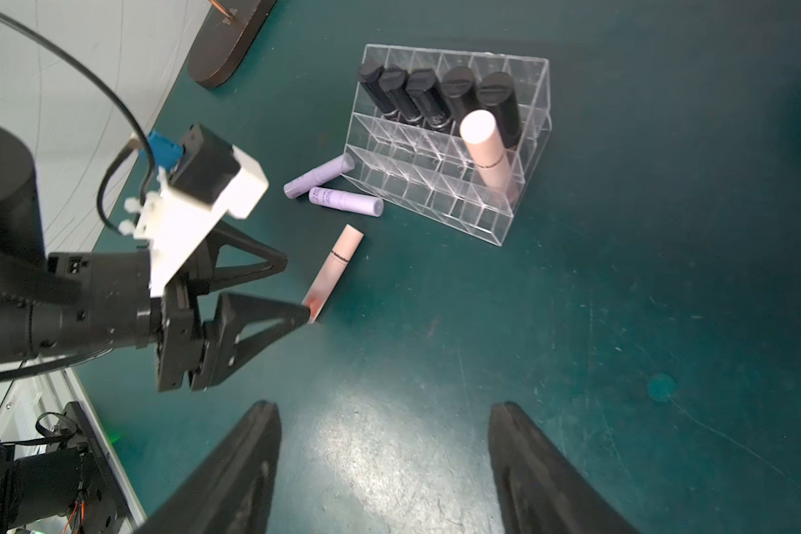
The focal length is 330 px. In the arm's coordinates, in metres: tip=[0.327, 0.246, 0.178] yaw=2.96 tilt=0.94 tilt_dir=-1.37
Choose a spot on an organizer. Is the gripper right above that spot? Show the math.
Organizer: pixel (458, 212)
Going straight down, the gripper lands at: (487, 398)
Error right in the picture ~ -0.008 m
Error up in the picture ~ 0.131 m
Picture right, in the arm's axes = (cos(yaw), sin(yaw)) = (cos(2.96), sin(2.96)) = (-0.984, 0.181)
Picture up, in the arm's axes = (-sin(yaw), cos(yaw)) = (-0.181, -0.984)
Move = error right * picture right + error up * picture up = -0.008 * (-0.984, 0.181) + 0.131 * (-0.181, -0.984) = (-0.016, -0.130) m
New position = tip + move = (0.327, 0.246) + (-0.016, -0.130) = (0.311, 0.116) m
Length of the move = sqrt((-0.016)**2 + (-0.130)**2) = 0.131 m
Lined up (within 0.02 m)? 0.131 >= 0.02, so no
